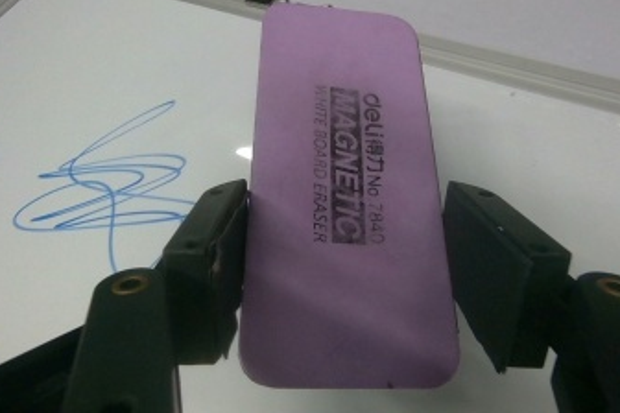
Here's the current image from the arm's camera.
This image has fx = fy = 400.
(1) In this image, is the purple whiteboard eraser narrower than 1 inch? (Y/N)
Solution: N
(2) Please report the distance between the lens and the purple whiteboard eraser.
Solution: about 3.4 inches
